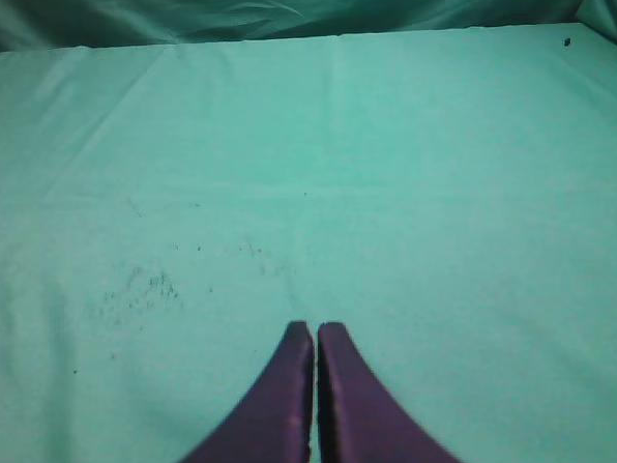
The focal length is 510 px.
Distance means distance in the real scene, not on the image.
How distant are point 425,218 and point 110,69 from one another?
18.71 inches

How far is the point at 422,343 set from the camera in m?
0.278

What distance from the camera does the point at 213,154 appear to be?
453mm

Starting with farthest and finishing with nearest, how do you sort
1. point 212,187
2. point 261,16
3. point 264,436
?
point 261,16 > point 212,187 > point 264,436

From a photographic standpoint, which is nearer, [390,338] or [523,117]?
[390,338]

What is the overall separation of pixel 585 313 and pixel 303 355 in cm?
24.1

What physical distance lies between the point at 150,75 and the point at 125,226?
296mm

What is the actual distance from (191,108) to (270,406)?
489mm

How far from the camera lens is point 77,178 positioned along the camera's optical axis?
445 mm

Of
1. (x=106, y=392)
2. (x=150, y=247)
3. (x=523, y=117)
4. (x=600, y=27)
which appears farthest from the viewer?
(x=600, y=27)

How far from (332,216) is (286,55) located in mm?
323

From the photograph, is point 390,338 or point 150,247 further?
point 150,247

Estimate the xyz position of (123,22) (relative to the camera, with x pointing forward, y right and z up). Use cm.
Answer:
(70.9, -25.9, 29.4)

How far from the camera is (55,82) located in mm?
626

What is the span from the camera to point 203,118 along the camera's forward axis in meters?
0.510

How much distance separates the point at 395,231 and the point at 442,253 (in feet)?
0.119

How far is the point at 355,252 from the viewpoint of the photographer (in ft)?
1.105

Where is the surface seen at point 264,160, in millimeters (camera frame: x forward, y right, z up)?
(438, -38, 62)

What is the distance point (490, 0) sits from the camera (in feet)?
2.040

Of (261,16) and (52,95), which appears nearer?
(52,95)

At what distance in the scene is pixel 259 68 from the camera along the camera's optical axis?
59.2 cm

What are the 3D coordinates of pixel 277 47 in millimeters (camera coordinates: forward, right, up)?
(637, -39, 234)

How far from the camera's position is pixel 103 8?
0.704m
